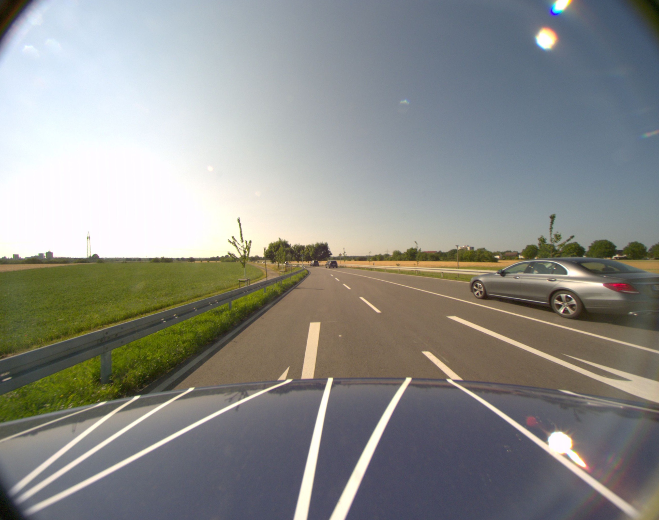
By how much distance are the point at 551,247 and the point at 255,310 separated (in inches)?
670

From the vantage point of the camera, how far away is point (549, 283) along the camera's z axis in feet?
19.5

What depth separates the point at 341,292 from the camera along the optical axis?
12.4 m

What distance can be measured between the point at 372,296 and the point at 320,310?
134 inches

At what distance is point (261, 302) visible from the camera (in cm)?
906

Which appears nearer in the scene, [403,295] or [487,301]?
[487,301]

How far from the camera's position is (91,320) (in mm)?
14517

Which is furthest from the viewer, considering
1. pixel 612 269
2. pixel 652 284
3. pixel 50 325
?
pixel 50 325

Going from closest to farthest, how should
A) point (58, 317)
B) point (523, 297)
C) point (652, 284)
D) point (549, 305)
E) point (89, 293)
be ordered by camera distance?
point (652, 284) → point (549, 305) → point (523, 297) → point (58, 317) → point (89, 293)

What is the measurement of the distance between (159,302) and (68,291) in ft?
53.7

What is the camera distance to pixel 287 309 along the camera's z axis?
8.38 metres

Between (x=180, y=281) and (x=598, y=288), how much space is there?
141ft

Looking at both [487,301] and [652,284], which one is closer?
[652,284]

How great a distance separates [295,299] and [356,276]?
1334 cm

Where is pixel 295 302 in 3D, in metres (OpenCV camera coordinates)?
(-1.49, 1.69, 9.75)

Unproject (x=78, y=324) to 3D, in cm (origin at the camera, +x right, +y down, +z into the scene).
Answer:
(-1466, 360, 1346)

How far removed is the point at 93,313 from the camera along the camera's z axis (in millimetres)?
16286

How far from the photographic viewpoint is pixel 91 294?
23443 mm

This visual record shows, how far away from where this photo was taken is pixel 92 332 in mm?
12649

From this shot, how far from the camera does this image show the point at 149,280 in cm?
3889

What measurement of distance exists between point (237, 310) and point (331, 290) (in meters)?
6.55

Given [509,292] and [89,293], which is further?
[89,293]

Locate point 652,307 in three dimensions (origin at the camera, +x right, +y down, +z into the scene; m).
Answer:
(5.62, 0.79, 4.05)
